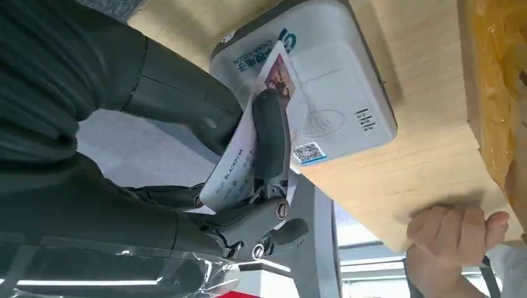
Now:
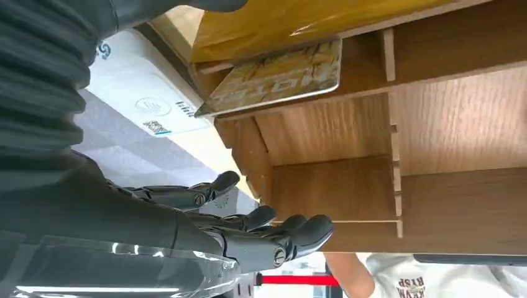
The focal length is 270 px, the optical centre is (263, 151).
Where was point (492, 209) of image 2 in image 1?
out of view
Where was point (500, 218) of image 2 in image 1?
out of view
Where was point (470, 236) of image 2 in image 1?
out of view
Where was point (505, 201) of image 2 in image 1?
out of view
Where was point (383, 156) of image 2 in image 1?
out of view
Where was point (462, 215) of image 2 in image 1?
out of view
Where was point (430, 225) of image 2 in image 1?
out of view
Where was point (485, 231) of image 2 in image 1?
out of view
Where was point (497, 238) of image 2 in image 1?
out of view
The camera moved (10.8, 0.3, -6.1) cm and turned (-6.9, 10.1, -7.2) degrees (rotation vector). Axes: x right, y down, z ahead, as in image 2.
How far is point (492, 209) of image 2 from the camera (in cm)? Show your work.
Same point in image 1: out of view, so can't triangulate
Depth by eye ~ 17.7 cm
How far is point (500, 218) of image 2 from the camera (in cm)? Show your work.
Same point in image 1: out of view, so can't triangulate
Depth by eye ~ 17.3 cm
